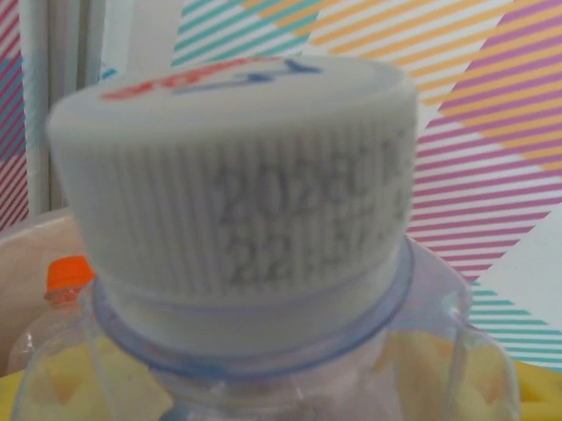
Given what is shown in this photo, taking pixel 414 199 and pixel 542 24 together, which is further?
pixel 414 199

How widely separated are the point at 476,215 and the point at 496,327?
0.094 meters

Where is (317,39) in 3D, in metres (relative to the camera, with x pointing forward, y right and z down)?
(0.230, 0.022, -0.102)

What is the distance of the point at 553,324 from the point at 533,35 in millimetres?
189

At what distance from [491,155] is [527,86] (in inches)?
1.62

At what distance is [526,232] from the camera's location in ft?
0.785

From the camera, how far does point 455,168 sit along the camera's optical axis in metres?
0.237

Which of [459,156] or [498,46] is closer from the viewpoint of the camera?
[498,46]

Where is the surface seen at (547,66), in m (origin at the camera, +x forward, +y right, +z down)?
(0.194, 0.134, -0.072)

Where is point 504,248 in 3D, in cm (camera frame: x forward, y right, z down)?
(25.0, 14.3, 2.5)

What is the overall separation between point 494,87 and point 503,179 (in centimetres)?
5.5

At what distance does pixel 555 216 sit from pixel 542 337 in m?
0.097

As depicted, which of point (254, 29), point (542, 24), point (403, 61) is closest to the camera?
point (542, 24)

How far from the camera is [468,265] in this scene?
26.6 cm

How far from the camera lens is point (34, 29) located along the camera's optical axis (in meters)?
0.261

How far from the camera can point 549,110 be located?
0.666ft

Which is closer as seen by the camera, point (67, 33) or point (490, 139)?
point (490, 139)

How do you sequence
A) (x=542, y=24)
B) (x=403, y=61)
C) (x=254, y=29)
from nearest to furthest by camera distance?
(x=542, y=24) < (x=403, y=61) < (x=254, y=29)

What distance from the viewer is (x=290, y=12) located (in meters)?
0.228

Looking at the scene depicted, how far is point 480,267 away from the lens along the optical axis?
0.263 metres

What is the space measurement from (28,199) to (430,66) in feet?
1.173

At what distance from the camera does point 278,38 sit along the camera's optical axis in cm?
23.9

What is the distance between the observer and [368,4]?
21.0 cm
